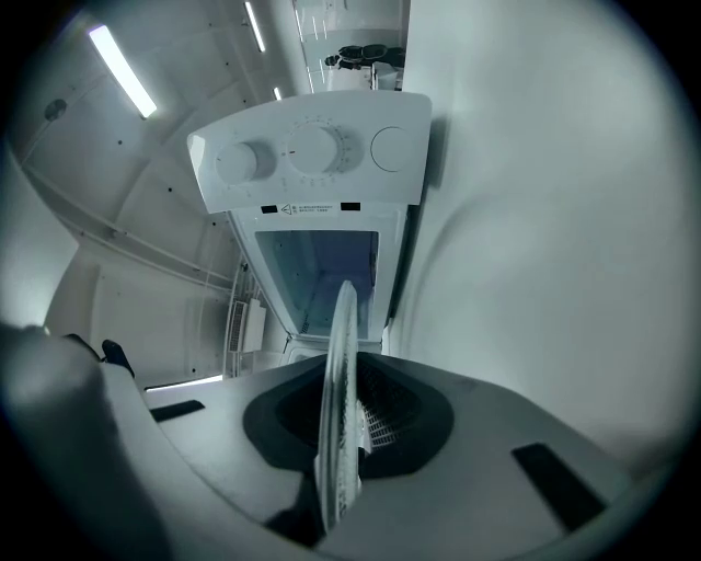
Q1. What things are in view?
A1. A white appliance with knobs and a see-through window, strip lights, pale walls, and parts of a grey gripper are in view.

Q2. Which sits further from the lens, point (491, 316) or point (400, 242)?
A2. point (400, 242)

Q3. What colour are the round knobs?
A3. The round knobs are white.

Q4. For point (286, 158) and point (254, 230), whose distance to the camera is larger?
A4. point (254, 230)

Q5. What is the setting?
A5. It is an indoor space with pale walls, a curved panelled ceiling and bright strip lights.

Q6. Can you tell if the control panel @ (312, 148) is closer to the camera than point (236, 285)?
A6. Yes.

